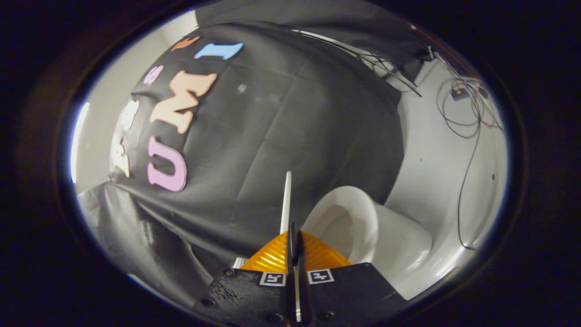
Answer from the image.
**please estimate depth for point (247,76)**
48.2 centimeters.

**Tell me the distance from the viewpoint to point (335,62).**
43.7 centimeters.

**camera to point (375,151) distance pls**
51.9 centimeters.

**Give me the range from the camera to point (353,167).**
53.2 centimeters.

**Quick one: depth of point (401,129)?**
54.3 centimeters.

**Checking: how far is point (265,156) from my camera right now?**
54.5 centimeters.

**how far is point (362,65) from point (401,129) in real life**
39.5 centimeters.

